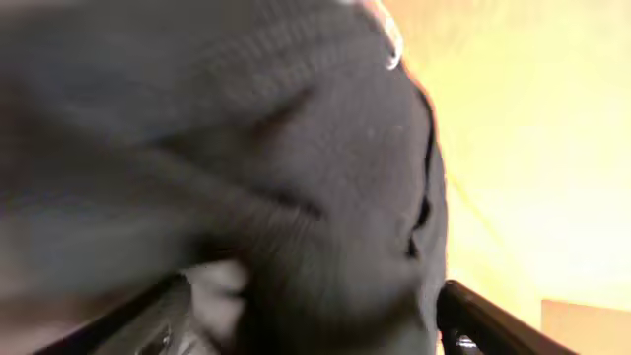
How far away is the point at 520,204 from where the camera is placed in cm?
53.1

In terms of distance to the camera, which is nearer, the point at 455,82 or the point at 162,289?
the point at 162,289

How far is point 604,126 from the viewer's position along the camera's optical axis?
0.322m

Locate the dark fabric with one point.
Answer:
(295, 148)

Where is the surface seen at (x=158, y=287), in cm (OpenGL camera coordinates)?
(-4.0, -2.8, -8.1)

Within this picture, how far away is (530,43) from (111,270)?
0.326 meters

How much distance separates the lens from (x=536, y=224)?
57.7cm

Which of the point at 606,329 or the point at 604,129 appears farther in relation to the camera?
the point at 606,329

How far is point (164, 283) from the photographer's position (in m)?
0.084

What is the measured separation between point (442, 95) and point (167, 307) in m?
0.349

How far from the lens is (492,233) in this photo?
67.3 cm

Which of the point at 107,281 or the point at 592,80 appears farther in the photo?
the point at 592,80

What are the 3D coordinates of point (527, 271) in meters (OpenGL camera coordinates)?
(0.563, -0.249, -0.846)

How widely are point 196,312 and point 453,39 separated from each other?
0.300 meters

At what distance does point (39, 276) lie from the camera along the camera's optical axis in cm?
7.7

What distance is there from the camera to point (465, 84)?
0.329 metres

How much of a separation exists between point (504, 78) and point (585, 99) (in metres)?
0.075

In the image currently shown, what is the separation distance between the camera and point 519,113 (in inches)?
13.55
